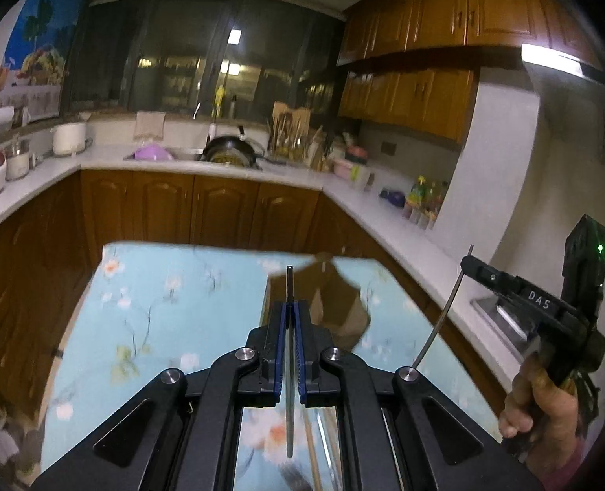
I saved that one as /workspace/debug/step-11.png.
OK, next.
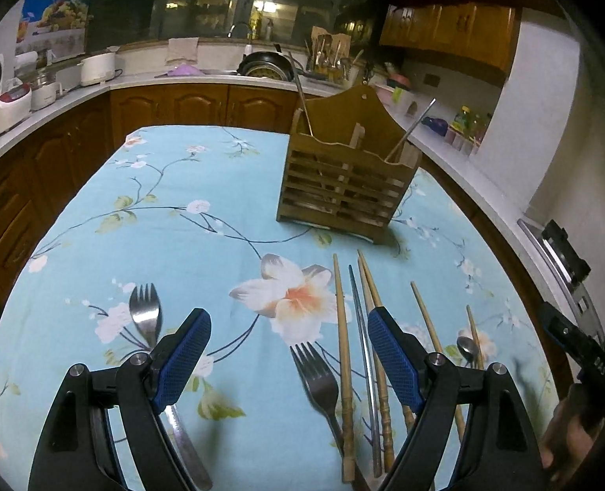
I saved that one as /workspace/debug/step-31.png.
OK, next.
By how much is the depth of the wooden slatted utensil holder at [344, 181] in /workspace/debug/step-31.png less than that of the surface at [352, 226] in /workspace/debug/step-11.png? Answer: 79.7cm
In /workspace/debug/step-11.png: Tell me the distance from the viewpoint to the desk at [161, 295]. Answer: 40.7cm
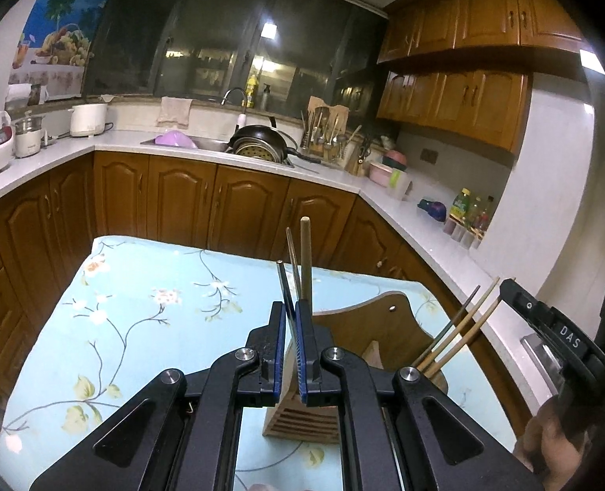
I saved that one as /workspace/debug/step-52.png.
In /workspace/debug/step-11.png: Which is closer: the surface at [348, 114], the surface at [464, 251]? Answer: The surface at [464, 251]
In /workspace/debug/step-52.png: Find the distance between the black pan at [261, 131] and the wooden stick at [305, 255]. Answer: 115.4cm
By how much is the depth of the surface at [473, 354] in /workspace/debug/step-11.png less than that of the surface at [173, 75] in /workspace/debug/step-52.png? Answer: 78.6cm
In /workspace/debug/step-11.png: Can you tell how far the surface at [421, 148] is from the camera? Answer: 131.6cm
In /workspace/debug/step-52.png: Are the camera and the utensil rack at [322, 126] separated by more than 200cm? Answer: No
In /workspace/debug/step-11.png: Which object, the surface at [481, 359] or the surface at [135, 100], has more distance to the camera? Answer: The surface at [135, 100]
